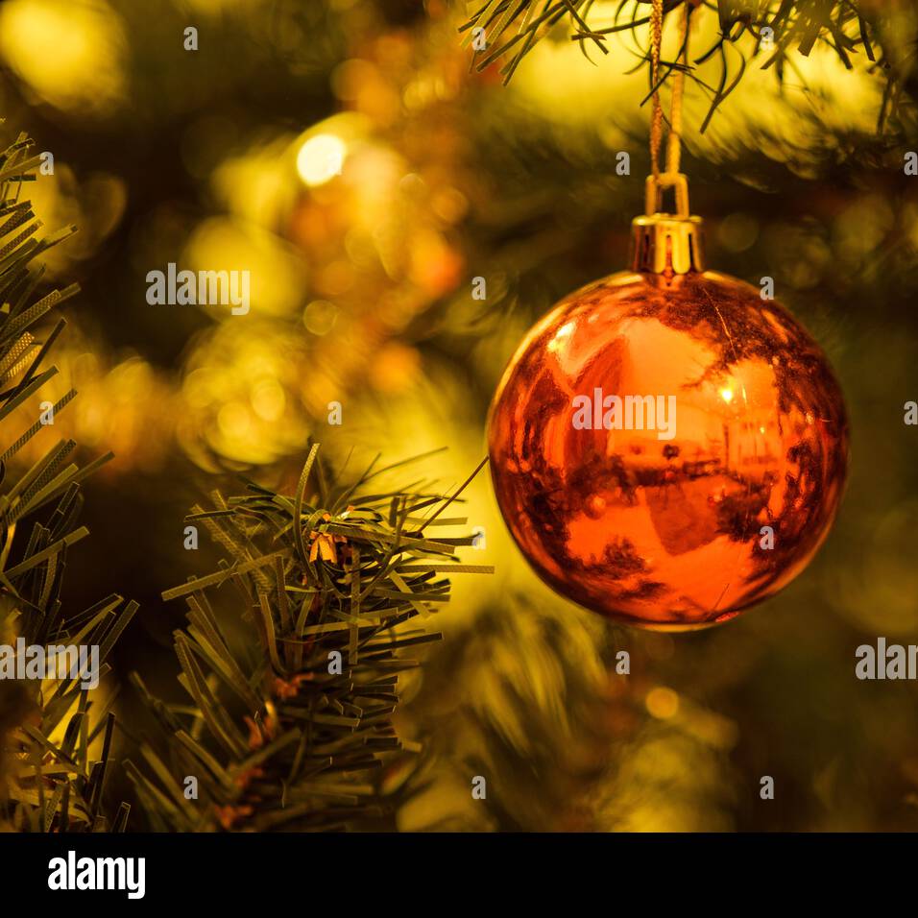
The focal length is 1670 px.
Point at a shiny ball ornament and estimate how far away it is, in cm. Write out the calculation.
Pixel: (668, 443)
Edge pixels: (661, 214), (672, 630)
Apparent size = sqrt((672 - 661)^2 + (630 - 214)^2) = 416 px
Real size ≈ 6.9 cm
Distance from the camera = focal length * real size / apparent size = 1670 * 6.9 / 416 = 27.7 cm
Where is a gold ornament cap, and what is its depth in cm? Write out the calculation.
Pixel: (666, 231)
Edge pixels: (665, 173), (666, 273)
Apparent size = sqrt((666 - 665)^2 + (273 - 173)^2) = 100 px
Real size ≈ 1.8 cm
Distance from the camera = focal length * real size / apparent size = 1670 * 1.8 / 100 = 30.1 cm
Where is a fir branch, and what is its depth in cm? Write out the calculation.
Pixel: (299, 656)
Edge pixels: (220, 829), (377, 472)
Apparent size = sqrt((377 - 220)^2 + (829 - 472)^2) = 390 px
Real size ≈ 6.6 cm
Distance from the camera = focal length * real size / apparent size = 1670 * 6.6 / 390 = 28.3 cm
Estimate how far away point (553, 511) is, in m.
0.280
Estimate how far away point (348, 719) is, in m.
0.282
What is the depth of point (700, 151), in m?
0.390
